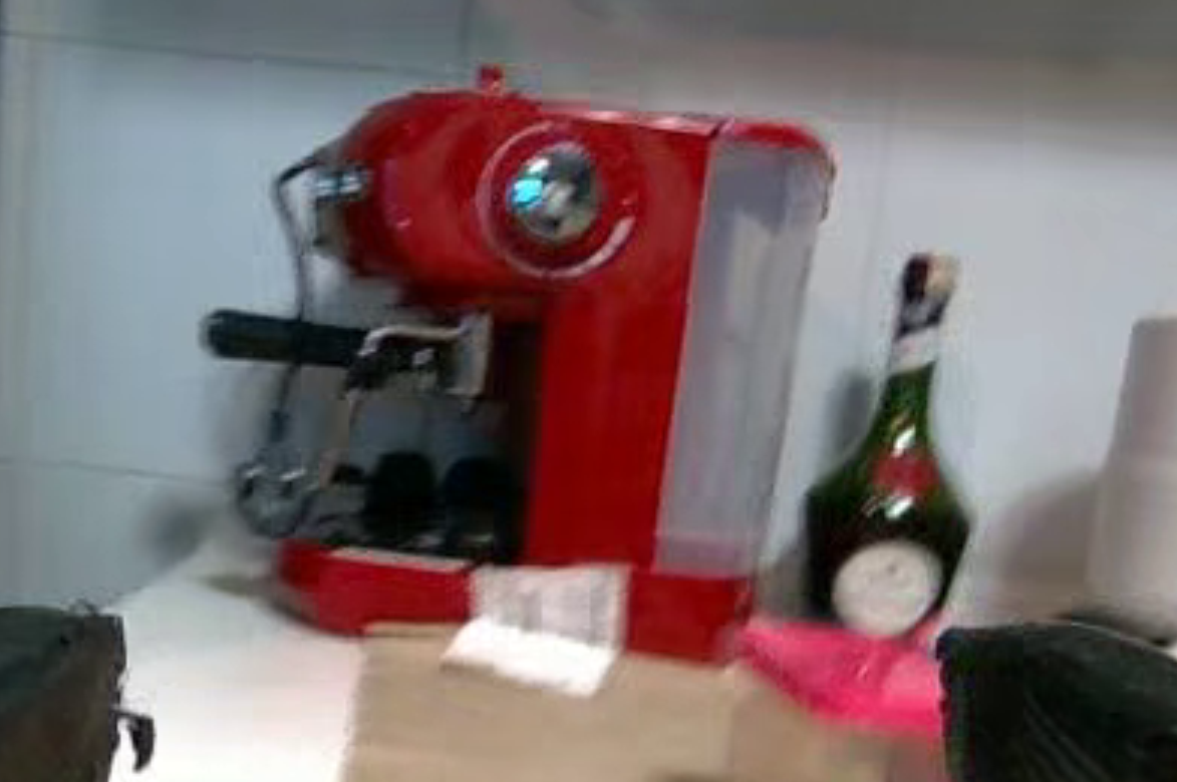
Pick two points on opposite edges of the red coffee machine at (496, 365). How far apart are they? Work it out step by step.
Actual size ≈ 32.2 cm
Endpoints: (213, 314), (785, 418)
Size in pixels = √((785 - 213)² + (418 - 314)²) = 581 px
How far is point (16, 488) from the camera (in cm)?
82.8
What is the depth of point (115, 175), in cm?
82.1
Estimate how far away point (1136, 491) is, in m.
0.659
